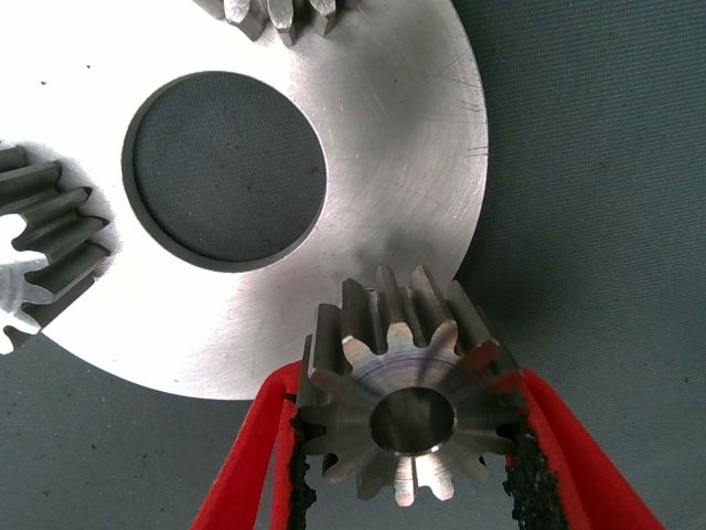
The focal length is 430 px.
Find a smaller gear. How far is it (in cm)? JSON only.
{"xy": [410, 414], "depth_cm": 8.0}
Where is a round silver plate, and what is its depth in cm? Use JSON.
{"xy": [386, 166], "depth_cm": 11.3}
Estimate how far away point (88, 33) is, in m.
0.094
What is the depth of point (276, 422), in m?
0.079
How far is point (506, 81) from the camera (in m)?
0.115
